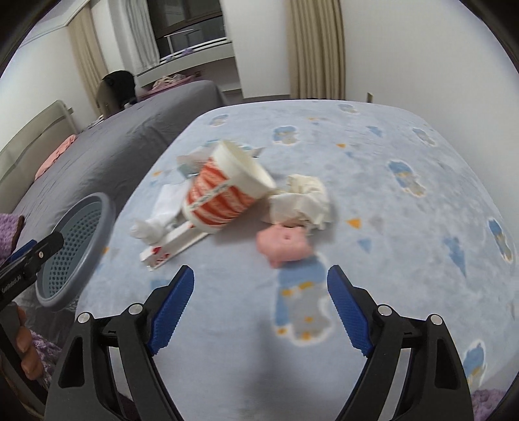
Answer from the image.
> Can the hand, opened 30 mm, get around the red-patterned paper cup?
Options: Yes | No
No
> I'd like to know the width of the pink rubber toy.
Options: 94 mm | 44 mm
44 mm
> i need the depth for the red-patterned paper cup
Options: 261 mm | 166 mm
166 mm
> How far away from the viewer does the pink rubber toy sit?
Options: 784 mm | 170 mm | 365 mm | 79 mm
170 mm
